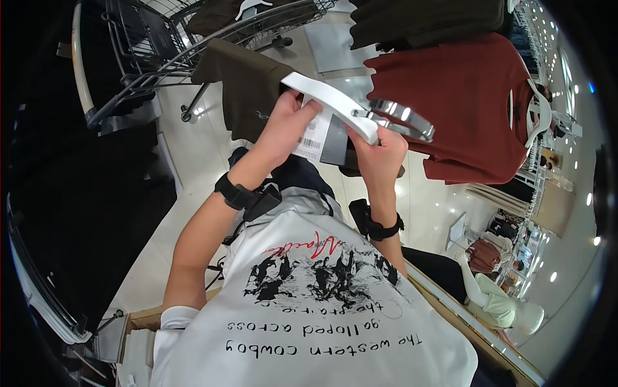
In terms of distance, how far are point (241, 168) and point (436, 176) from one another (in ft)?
2.05

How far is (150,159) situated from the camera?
3.128ft

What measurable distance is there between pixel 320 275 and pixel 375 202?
13.3 cm

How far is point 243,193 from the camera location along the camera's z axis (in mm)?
262

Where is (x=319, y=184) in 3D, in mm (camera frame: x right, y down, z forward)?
(31, -29, 552)

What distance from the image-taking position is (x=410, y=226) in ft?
7.61

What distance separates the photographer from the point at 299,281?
235 mm

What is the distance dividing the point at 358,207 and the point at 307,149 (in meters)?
0.14

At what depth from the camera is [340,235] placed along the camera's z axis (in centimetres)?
32.5

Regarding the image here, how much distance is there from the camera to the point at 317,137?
0.910 feet

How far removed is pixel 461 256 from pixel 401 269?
1217 millimetres

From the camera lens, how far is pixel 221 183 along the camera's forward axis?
25.7cm

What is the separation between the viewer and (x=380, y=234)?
31.1 centimetres

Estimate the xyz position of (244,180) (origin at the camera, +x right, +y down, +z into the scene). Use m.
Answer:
(-0.088, -0.020, 0.261)

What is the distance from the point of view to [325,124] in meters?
0.27

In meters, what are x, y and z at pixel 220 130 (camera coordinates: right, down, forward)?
(-0.531, -0.388, 1.072)
